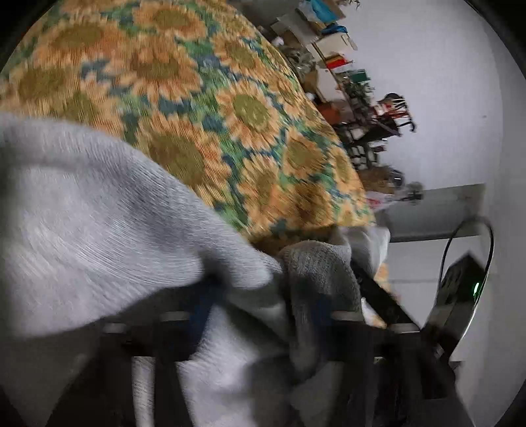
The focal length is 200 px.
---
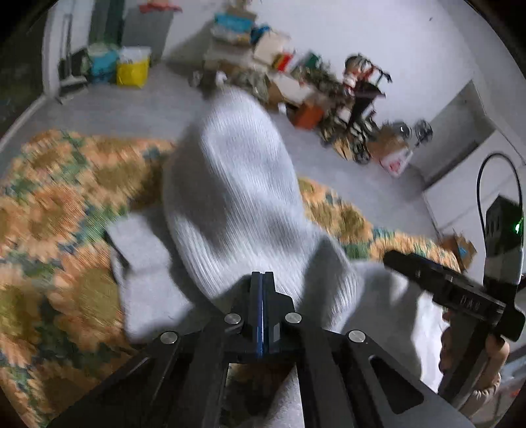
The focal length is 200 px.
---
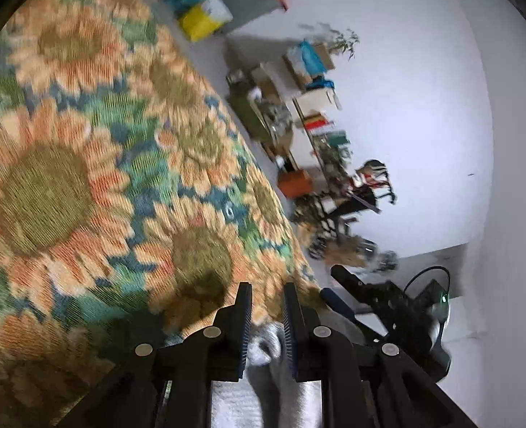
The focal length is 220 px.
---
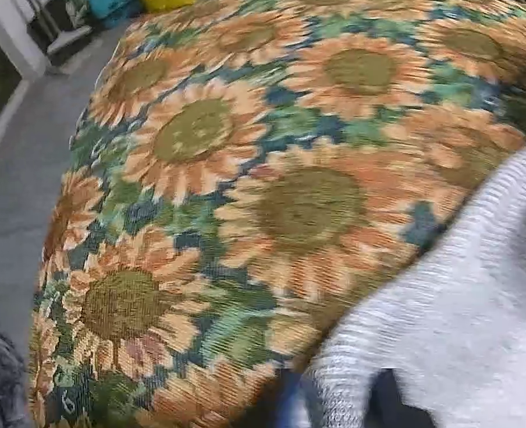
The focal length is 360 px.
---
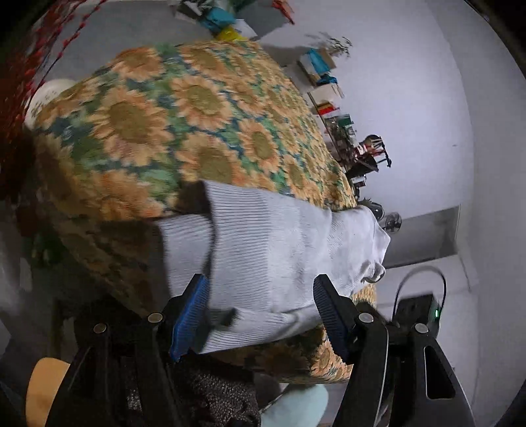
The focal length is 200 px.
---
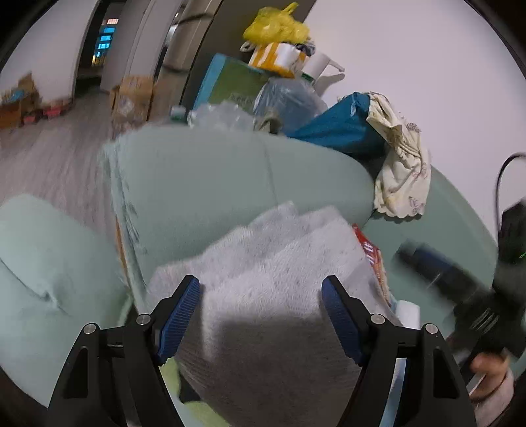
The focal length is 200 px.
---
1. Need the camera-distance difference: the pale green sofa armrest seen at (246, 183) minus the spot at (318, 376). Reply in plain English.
Something like 0.16 m.
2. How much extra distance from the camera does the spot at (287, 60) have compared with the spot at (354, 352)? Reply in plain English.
I'd say 0.55 m.
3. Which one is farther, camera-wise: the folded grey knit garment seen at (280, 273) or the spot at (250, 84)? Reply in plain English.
The farther one is the spot at (250, 84).
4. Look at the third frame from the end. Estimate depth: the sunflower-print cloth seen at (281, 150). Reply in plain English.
About 0.18 m.
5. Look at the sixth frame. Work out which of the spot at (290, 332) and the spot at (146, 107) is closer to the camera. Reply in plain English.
the spot at (290, 332)
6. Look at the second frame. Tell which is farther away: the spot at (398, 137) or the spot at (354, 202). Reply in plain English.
The spot at (398, 137).
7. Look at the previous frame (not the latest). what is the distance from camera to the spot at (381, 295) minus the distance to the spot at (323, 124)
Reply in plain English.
1.07 m more distance.
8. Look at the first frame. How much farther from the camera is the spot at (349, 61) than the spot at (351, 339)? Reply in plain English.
Estimated 1.31 m.
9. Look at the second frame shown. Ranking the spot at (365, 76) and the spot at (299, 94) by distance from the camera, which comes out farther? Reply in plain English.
The spot at (299, 94) is the farther one.
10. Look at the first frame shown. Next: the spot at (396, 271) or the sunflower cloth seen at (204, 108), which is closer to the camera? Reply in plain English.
Pretty sure it's the sunflower cloth seen at (204, 108).
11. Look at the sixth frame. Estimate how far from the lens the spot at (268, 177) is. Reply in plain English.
It's roughly 0.27 m from the lens.
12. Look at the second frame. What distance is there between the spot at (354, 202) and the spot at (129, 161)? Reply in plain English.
Approximately 1.72 m.
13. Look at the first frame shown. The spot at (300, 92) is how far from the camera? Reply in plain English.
Roughly 0.30 m.
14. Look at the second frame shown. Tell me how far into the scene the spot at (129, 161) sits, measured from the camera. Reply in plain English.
Maybe 0.17 m.
